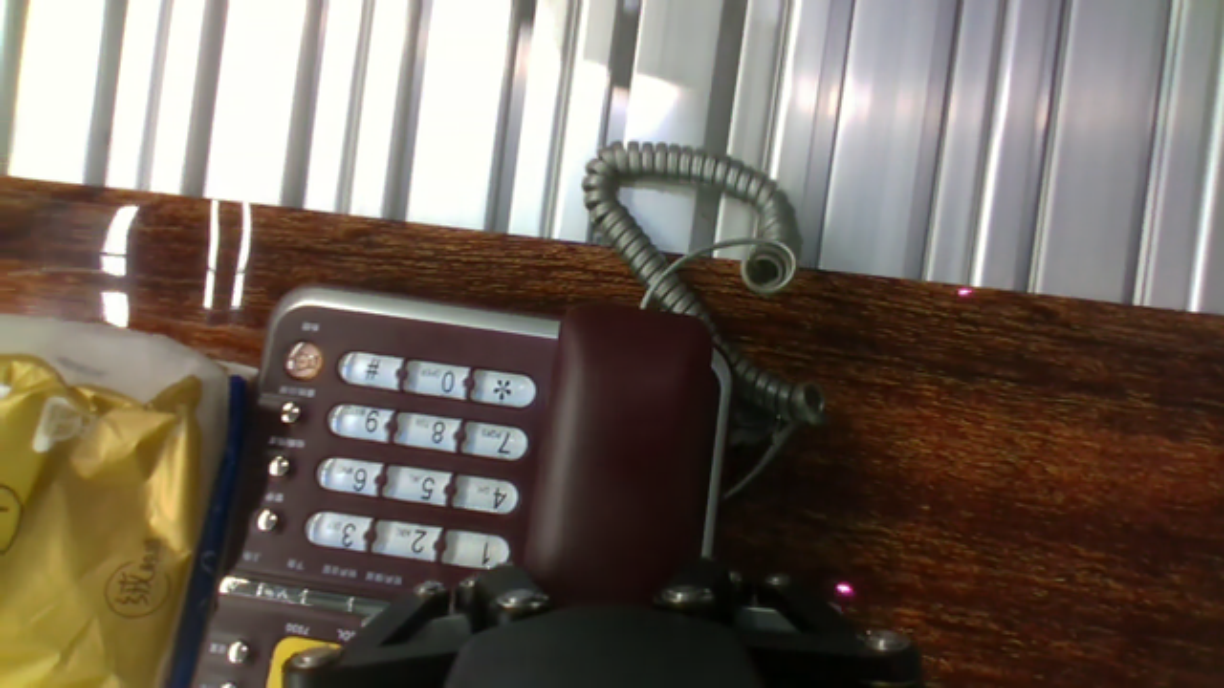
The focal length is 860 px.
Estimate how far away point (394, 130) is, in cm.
33.4
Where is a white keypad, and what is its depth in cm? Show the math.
Pixel: (414, 484)
Opposite edges: (387, 481), (444, 489)
Span in the image = √((444 − 387)² + (489 − 481)²) = 58 px
Physical span ≈ 2.0 cm
Distance = focal length × physical span / span in the image = 860 × 2.0 / 58 = 29.7 cm
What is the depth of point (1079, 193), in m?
0.320
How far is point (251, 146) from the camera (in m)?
0.337
